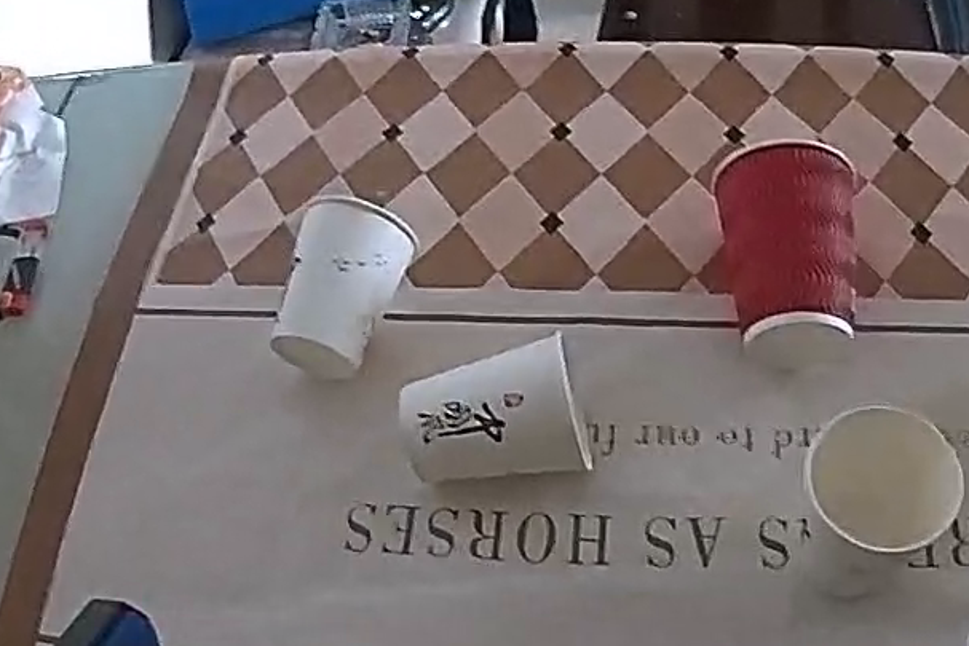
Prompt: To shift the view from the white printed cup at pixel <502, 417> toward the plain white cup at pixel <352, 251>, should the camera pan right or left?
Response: left

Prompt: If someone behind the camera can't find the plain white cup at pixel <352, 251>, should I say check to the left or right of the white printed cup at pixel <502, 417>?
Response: left

